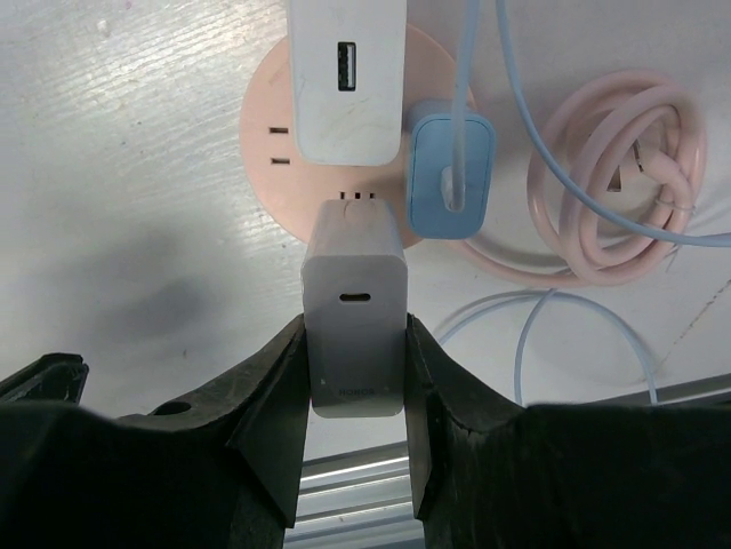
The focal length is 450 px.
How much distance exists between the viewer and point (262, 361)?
0.10m

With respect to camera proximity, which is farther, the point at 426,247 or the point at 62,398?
the point at 426,247

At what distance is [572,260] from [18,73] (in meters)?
0.27

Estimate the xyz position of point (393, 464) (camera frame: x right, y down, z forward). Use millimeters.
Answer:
(13, 135, 313)

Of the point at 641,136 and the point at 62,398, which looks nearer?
the point at 62,398

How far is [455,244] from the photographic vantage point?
232 millimetres

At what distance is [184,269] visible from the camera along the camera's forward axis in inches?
9.70

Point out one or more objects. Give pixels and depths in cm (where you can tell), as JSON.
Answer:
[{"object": "pink coil", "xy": [605, 182]}, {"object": "white charger", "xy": [356, 286], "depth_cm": 12.1}, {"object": "pink hub", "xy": [265, 121], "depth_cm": 18.1}, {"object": "plug", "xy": [446, 161], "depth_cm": 14.3}]

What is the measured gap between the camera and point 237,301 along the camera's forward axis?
0.838ft

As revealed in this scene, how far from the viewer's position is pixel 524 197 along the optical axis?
0.22 metres

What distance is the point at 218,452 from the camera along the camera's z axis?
63mm

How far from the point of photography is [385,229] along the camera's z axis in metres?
0.14

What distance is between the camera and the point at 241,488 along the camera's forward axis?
0.239 ft

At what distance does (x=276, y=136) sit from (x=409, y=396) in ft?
0.39

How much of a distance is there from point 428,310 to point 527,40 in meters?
0.14

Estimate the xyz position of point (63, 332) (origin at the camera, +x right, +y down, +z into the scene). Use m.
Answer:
(-0.188, 0.036, 0.269)

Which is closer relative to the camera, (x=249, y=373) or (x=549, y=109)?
(x=249, y=373)

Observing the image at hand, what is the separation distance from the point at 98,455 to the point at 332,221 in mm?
108
